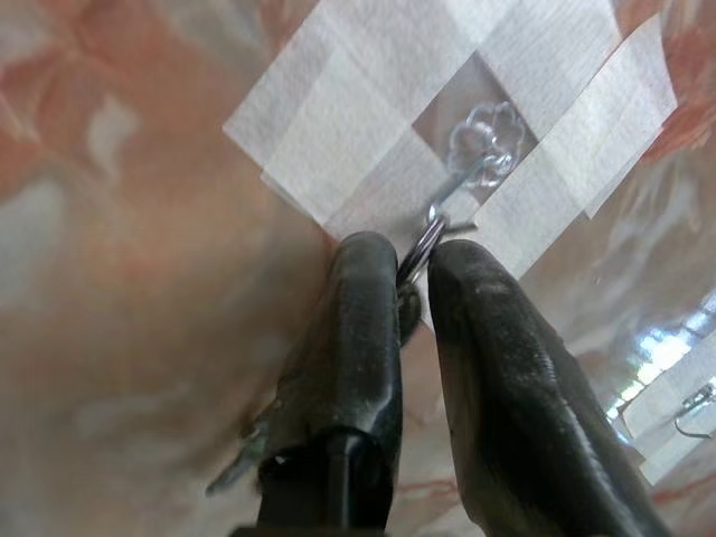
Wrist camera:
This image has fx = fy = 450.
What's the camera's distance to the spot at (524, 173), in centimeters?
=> 12.8
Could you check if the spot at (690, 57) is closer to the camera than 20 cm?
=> Yes
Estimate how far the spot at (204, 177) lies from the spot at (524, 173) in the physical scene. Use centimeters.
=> 8.6
